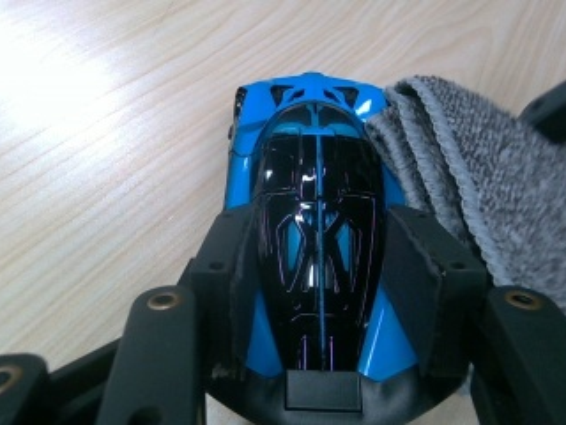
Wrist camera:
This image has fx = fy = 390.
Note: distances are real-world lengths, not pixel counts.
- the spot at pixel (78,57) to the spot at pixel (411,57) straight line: 189 millimeters.
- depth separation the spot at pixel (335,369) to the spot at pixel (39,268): 56 millimeters.
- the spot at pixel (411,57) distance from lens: 222 millimeters.
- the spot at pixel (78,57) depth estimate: 214 millimeters.
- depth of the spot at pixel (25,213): 152 millimeters.
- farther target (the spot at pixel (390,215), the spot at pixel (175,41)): The spot at pixel (175,41).
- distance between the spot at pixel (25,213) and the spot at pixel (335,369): 137 millimeters.
